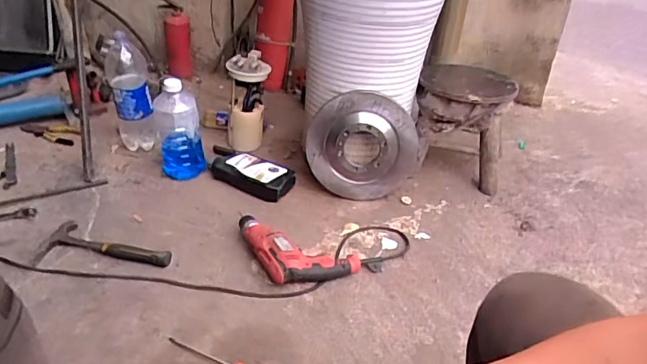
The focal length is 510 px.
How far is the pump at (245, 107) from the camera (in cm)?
143.7
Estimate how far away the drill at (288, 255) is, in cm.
109.3
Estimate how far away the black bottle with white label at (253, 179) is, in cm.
134.0
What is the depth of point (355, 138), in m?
1.244
